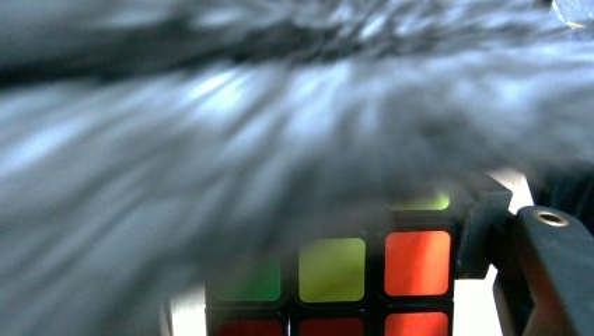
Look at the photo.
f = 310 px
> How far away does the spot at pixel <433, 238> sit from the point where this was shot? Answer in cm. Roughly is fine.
about 7 centimetres
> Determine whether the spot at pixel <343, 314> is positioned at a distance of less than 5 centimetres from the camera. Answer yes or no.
no
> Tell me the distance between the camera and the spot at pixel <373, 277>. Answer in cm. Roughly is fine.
about 7 centimetres
